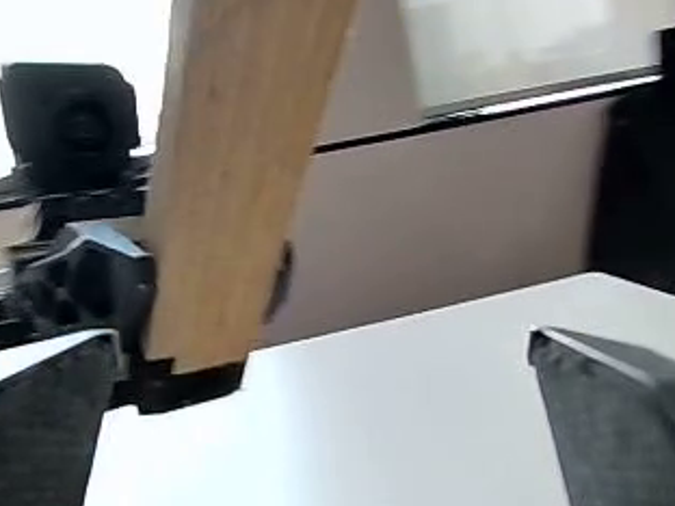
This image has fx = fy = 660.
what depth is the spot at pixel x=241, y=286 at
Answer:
6.6 in, roughly.
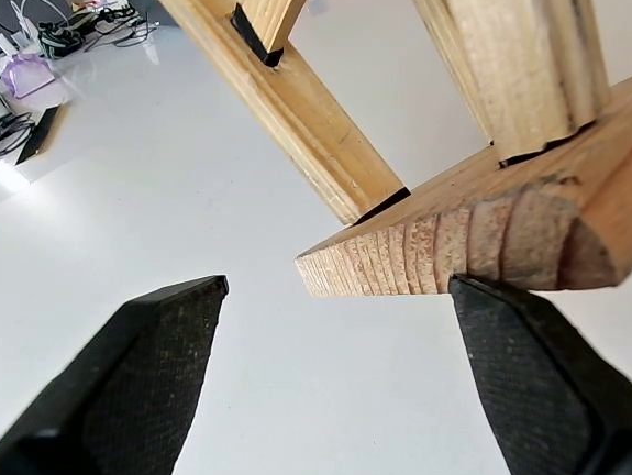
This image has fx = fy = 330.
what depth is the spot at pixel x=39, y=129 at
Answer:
24.1 in, roughly.
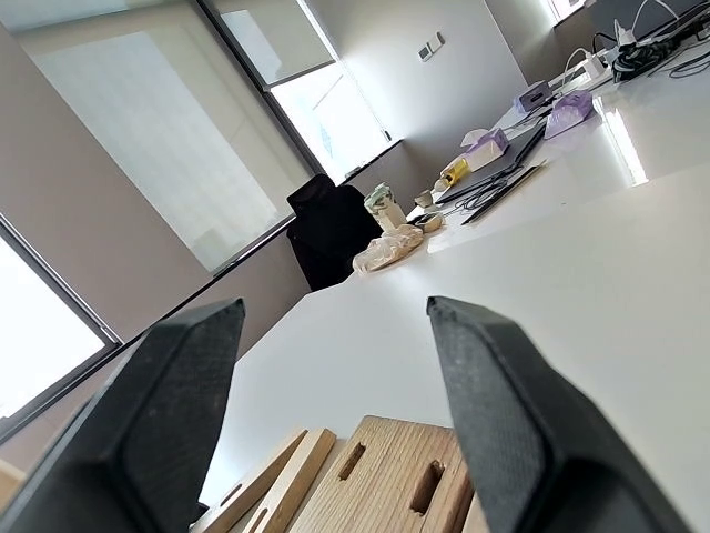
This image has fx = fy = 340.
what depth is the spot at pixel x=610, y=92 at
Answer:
33.7 in, roughly.
